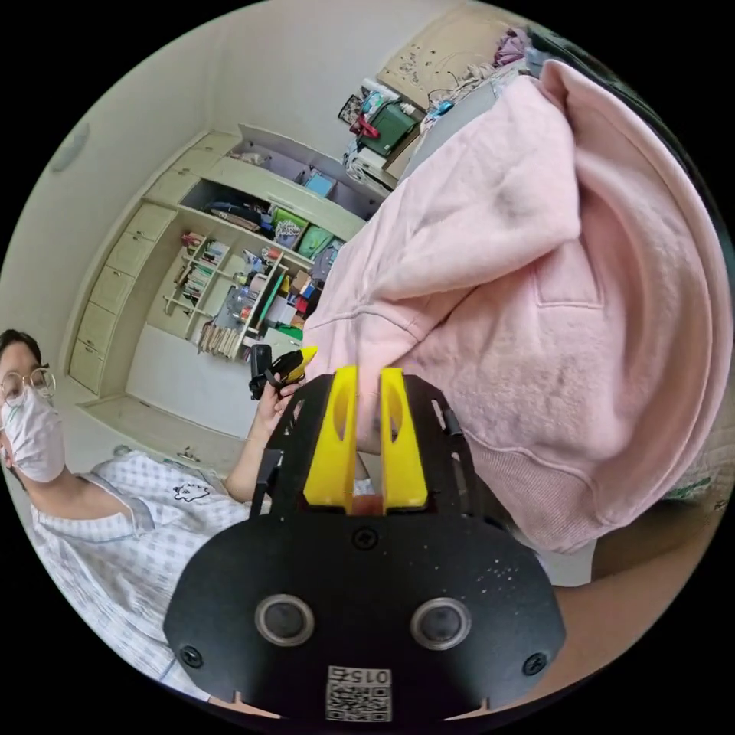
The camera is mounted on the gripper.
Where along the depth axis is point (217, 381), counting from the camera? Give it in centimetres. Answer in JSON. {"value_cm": 249.3}
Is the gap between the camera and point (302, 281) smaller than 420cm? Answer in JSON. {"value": true}
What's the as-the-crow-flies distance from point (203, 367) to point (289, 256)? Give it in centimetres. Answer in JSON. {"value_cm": 182.1}
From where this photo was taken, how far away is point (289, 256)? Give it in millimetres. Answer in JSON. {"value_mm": 2228}
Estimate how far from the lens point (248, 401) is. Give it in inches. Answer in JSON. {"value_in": 104.4}
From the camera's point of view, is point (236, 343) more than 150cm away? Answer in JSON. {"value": true}
